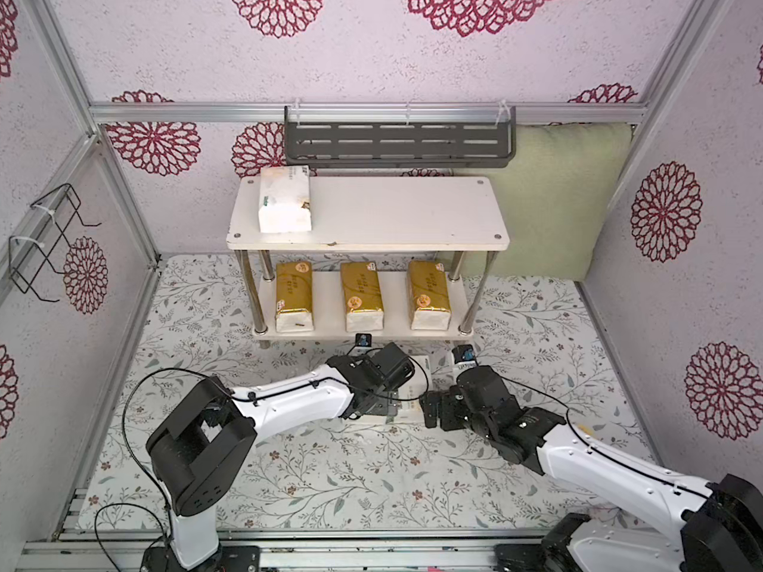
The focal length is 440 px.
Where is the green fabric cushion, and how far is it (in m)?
(553, 195), 0.991 m
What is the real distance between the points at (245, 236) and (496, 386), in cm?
48.7
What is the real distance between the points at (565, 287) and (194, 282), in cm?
98.7
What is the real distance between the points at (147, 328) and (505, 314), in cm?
89.7
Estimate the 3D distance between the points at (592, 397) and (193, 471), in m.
0.859
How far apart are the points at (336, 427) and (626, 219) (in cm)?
84.3
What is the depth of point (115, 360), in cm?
108.5
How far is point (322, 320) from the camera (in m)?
1.027
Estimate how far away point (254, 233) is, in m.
0.787
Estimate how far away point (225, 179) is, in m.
1.100
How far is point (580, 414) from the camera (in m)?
0.943
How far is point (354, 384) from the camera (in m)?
0.620
